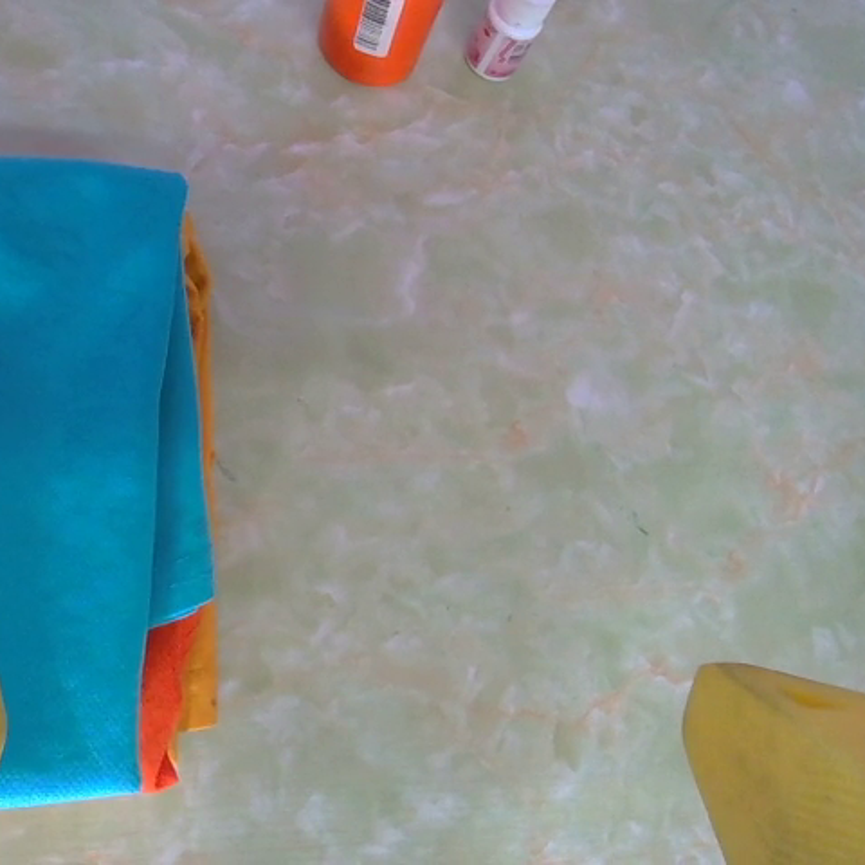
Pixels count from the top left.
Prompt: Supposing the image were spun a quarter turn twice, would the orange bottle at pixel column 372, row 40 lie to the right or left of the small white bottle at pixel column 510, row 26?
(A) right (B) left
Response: (A)

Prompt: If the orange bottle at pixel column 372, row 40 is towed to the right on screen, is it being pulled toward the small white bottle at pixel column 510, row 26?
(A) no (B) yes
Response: (B)

